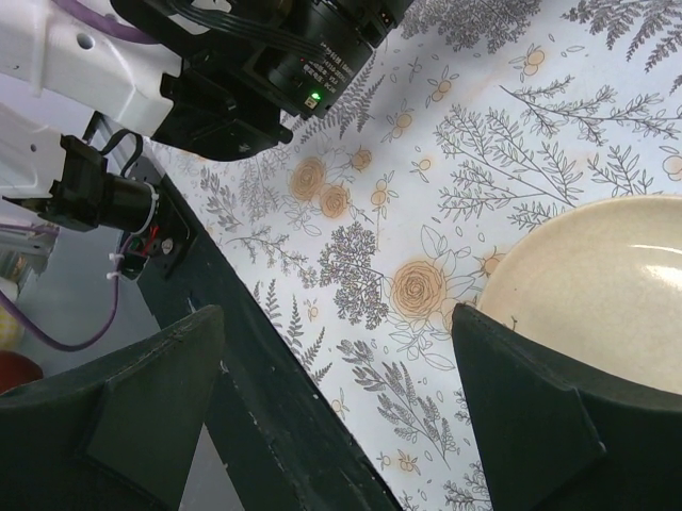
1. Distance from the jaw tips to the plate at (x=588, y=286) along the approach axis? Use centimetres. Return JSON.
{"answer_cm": 4.8}
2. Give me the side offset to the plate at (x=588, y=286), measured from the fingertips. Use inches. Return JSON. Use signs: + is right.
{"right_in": 5.1}
